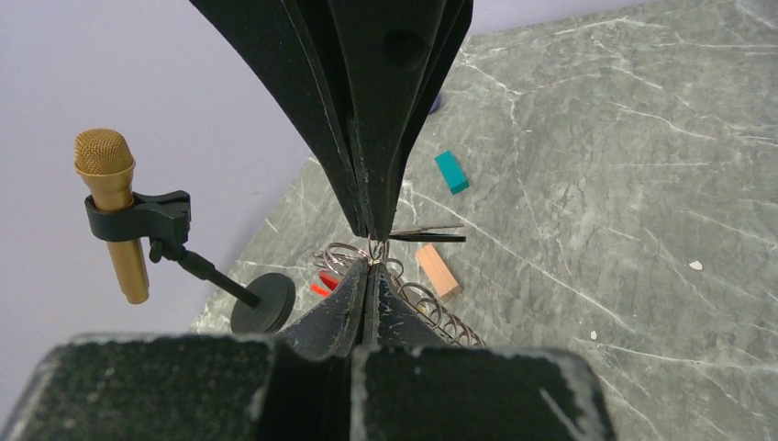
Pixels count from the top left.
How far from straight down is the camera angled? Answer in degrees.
48
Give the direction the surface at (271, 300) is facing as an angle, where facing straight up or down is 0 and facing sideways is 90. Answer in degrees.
5
